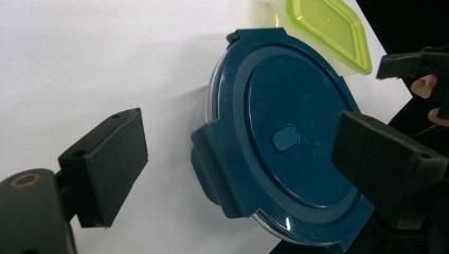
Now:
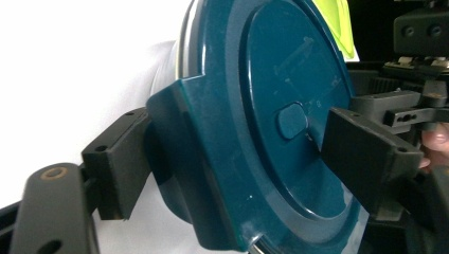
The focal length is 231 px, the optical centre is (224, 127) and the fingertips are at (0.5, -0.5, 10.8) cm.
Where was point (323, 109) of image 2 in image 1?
[316, 127]
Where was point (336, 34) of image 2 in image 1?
[349, 57]
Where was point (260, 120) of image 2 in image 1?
[258, 140]
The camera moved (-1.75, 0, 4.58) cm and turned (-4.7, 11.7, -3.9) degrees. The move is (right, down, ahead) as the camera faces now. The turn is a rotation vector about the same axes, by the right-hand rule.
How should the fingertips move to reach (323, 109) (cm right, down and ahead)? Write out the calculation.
Match in image 1: (316, 127)
Lens distortion: small
Without the rotation = (316, 127) rotated by (4.7, -11.7, 3.9) degrees = (265, 113)
Disparity in x = 265 - 323 = -58 px
Pixels from centre = 265 - 224 = 41 px
Depth = (focal length · move right - pixels from centre · move ahead) / disparity = (231 · (-1.75) - 41 · 4.58) / (-58) = (-404.25 - 187.78) / (-58) = -592.03 / (-58) = 10.2 cm
Right of the camera = (x - centre x) · depth / focal length = (323 - 224) · 10.2 / 231 = 4.4 cm
Down from the camera = (y - centre y) · depth / focal length = (109 - 127) · 10.2 / 231 = -0.8 cm
Offset = (right, down, depth) - fingertips = (4.4, -0.8, 10.2) - (0.5, -0.5, 10.8) = (3.9, -0.3, -0.6) cm
Would closing now pinch that exact spot? maybe
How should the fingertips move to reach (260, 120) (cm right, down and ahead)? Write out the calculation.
Match in image 1: (258, 140)
Lens distortion: small
Without the rotation = (258, 140) rotated by (4.7, -11.7, 3.9) degrees = (210, 122)
Disparity in x = 210 - 260 = -50 px
Pixels from centre = 210 - 224 = -14 px
Depth = (focal length · move right - pixels from centre · move ahead) / disparity = (231 · (-1.75) - (-14) · 4.58) / (-50) = (-404.25 - (-64.12)) / (-50) = -340.13 / (-50) = 6.8 cm
Right of the camera = (x - centre x) · depth / focal length = (260 - 224) · 6.8 / 231 = 1.1 cm
Down from the camera = (y - centre y) · depth / focal length = (120 - 127) · 6.8 / 231 = -0.2 cm
Offset = (right, down, depth) - fingertips = (1.1, -0.2, 6.8) - (0.5, -0.5, 10.8) = (0.6, 0.3, -4.0) cm
Would closing now pinch that exact spot? maybe
